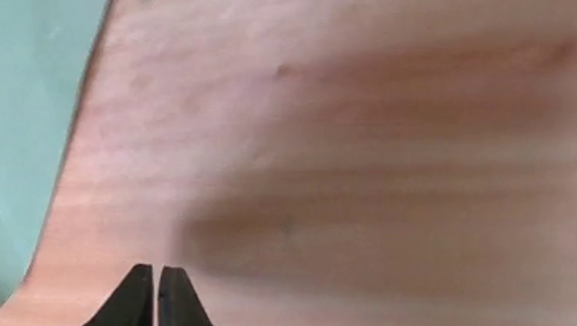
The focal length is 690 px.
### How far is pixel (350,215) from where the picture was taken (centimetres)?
13.5 centimetres.

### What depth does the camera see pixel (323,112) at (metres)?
0.127 metres.

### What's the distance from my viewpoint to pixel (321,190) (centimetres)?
13.5 centimetres.

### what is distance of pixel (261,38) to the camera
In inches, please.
4.9 inches.

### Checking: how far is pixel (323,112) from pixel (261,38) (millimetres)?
17 millimetres.

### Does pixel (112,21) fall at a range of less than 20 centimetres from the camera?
Yes.

